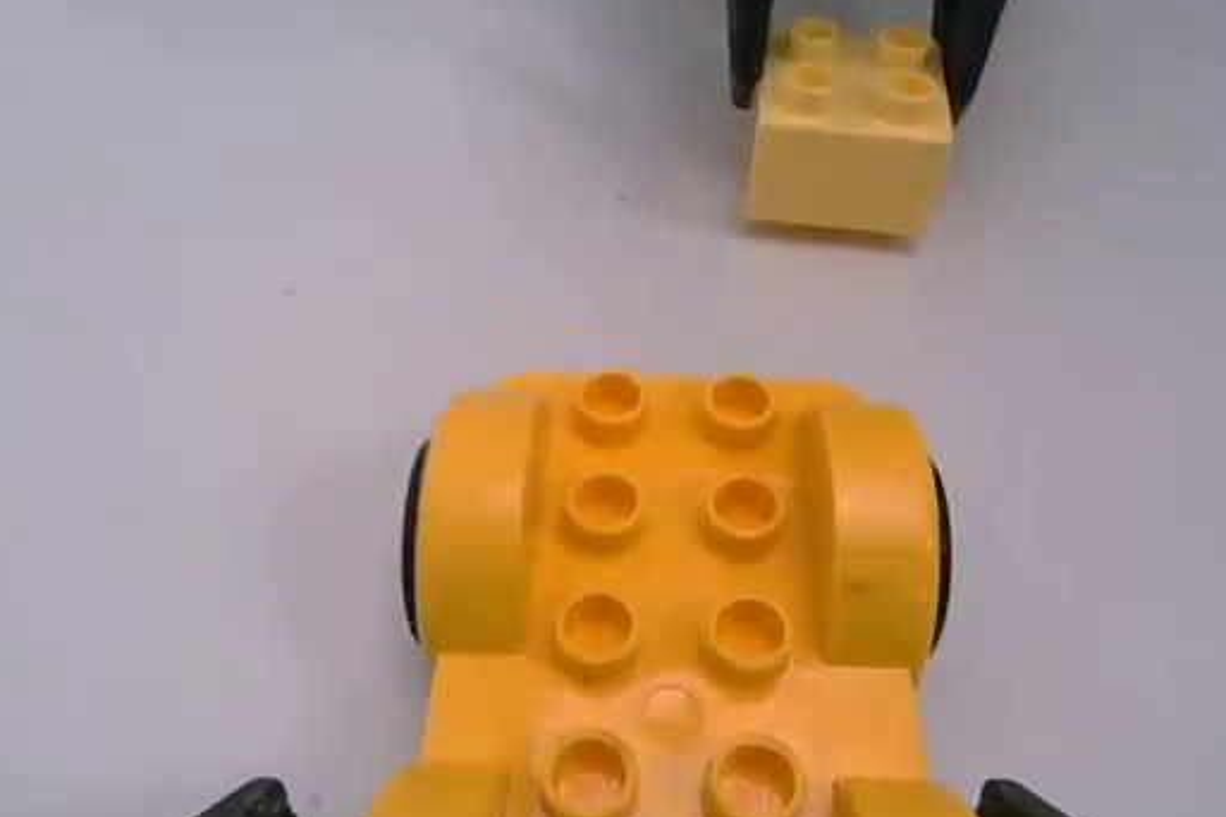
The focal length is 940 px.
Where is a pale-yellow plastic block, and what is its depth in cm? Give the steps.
Location: (854, 118)
Edge pixels: (756, 115), (953, 137)
Span in pixels = √((953 - 756)² + (137 - 115)²) = 198 px
True span ≈ 3.3 cm
Distance = focal length · true span / span in pixels = 940 · 3.3 / 198 = 15.7 cm
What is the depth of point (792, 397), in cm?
12.1
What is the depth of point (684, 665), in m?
0.10
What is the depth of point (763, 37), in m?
0.16
